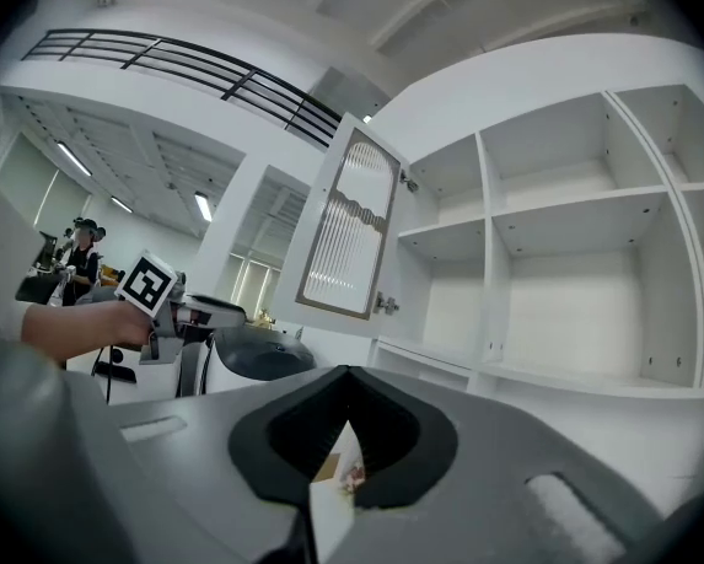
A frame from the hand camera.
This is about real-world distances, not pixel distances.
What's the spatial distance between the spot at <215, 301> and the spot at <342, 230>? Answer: about 32 centimetres
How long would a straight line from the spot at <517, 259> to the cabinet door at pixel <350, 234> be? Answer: about 49 centimetres
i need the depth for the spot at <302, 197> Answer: about 195 centimetres
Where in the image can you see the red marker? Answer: I don't see a red marker.
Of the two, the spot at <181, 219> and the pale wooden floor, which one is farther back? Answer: This image doesn't seem to have a pale wooden floor in it.
